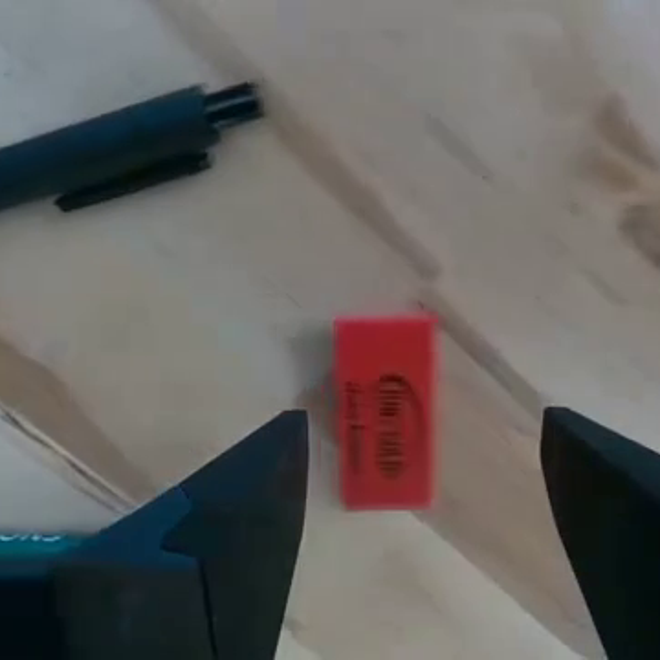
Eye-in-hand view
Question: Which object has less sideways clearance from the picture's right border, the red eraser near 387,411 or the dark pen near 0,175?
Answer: the red eraser

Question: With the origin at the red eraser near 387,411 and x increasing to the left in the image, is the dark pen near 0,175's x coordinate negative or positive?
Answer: positive

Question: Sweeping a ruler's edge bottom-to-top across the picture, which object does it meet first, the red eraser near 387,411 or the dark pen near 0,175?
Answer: the red eraser

